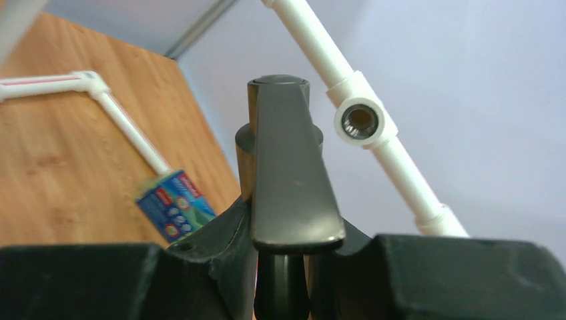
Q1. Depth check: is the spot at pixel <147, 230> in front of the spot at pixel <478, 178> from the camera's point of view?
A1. yes

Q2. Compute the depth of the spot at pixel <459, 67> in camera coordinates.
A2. ~59.0 centimeters

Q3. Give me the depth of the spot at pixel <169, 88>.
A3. ~73.1 centimeters

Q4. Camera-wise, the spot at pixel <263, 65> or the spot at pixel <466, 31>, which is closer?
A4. the spot at pixel <466, 31>

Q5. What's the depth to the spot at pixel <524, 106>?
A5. ~55.0 centimeters

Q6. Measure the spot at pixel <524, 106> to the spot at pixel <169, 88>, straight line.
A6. ~78.4 centimeters

